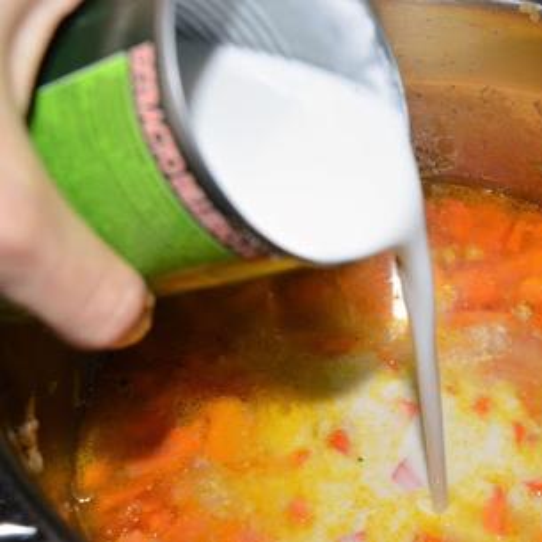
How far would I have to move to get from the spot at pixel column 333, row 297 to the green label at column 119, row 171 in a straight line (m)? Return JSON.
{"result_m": 0.265}

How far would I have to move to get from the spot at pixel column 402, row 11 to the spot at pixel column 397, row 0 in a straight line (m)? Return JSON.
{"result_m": 0.008}

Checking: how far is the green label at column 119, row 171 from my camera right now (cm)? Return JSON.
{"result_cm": 40.8}

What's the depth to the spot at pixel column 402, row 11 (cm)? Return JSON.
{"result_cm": 60.8}

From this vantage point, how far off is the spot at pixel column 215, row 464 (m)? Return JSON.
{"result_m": 0.603}

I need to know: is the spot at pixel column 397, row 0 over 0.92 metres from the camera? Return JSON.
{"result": false}

